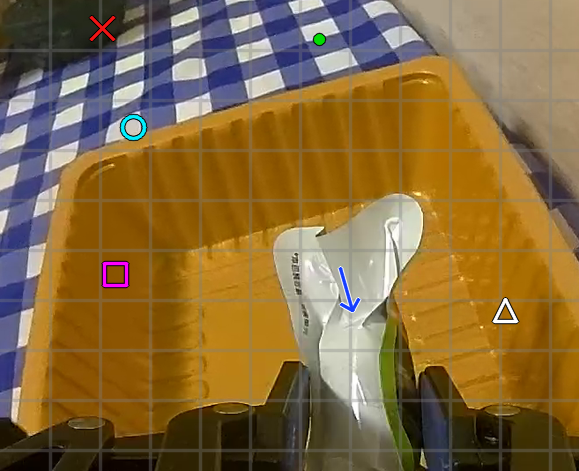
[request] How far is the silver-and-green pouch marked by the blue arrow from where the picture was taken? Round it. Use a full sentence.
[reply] From the lens, the silver-and-green pouch marked by the blue arrow is about 0.14 m away.
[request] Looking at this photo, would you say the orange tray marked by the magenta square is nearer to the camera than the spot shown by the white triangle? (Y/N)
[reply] N
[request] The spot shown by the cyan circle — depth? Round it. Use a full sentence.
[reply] The spot shown by the cyan circle sits 0.49 m from the camera.
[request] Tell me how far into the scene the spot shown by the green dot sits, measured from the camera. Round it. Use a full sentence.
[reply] From where the picture was taken, the spot shown by the green dot is about 0.51 m away.
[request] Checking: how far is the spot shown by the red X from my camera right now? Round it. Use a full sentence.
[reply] The spot shown by the red X has a depth from the camera of 0.60 m.
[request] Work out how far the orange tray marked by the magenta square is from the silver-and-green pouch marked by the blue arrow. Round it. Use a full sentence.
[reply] Going straight from the orange tray marked by the magenta square to the silver-and-green pouch marked by the blue arrow covers 0.21 m.
